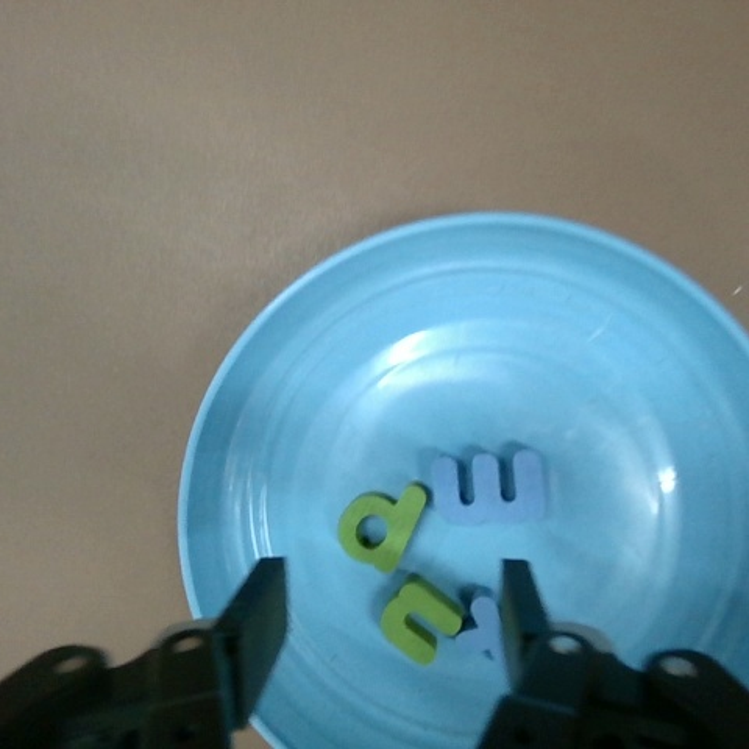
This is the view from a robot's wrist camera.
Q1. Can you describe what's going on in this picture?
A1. A light blue plate sits on a plain brownish surface with a few green and bluish-purple letter-shaped pieces on it. Two dark gripper fingers reach in from the bottom of the view, close to the pieces.

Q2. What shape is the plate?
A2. Round

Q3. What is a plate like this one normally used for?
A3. Serving or holding food

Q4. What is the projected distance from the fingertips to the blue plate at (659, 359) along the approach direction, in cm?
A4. Around 3.9 cm.

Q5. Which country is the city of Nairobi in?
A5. Kenya

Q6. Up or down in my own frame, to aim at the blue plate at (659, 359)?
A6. Up.

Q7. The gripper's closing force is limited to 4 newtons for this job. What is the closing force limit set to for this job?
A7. The closing force limit is 4 newtons.

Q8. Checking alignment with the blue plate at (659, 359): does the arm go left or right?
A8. Right.

